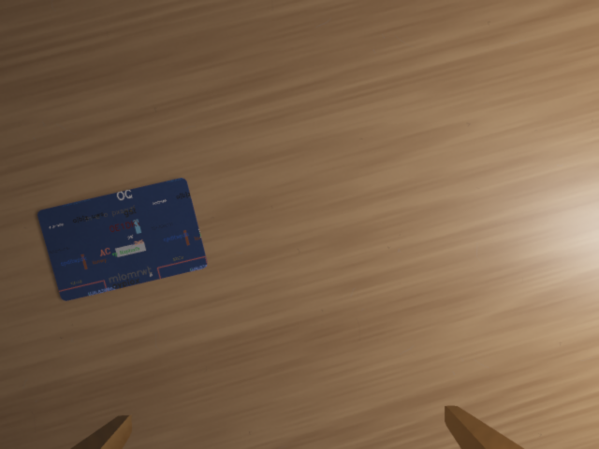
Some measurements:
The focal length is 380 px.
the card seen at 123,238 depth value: 21.8cm
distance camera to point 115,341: 22.2cm
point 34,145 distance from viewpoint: 21.3cm
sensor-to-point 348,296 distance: 22.7cm
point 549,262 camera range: 23.2cm
